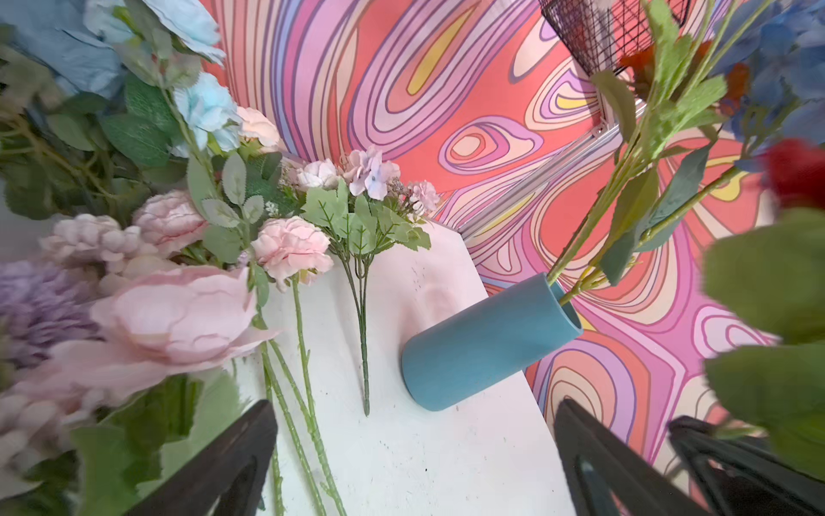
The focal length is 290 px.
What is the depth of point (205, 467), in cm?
6.7
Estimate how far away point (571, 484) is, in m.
0.085
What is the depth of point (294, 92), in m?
0.406
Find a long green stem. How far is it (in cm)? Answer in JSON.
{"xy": [267, 366], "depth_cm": 24.9}
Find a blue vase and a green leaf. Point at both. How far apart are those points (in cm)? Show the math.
Blue vase: pixel (462, 355), depth ~ 33.5 cm
Green leaf: pixel (133, 133), depth ~ 20.1 cm
Difference in the image plane ~ 31.6 cm
Depth difference = 33.5 - 20.1 = 13.4 cm
Distance = sqrt(difference in the image plane**2 + depth difference**2) = sqrt(31.6**2 + 13.4**2) = 34.3 cm
